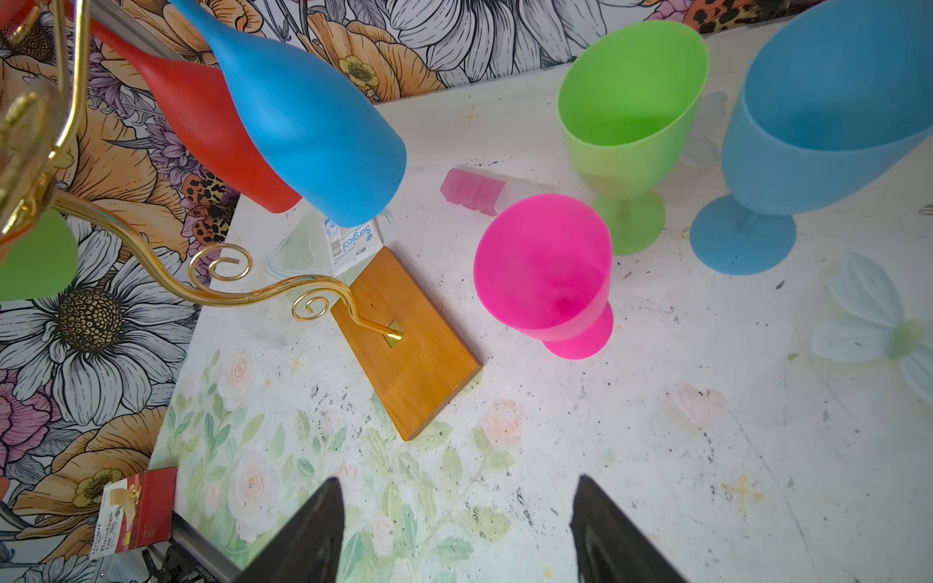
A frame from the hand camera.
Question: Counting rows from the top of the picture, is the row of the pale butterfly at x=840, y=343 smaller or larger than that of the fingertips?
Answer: The row number is smaller for the pale butterfly at x=840, y=343.

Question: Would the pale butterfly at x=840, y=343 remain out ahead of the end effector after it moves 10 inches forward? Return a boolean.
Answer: False

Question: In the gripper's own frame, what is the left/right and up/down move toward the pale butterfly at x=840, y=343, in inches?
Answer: Move 11.6 inches right and 1.9 inches down.

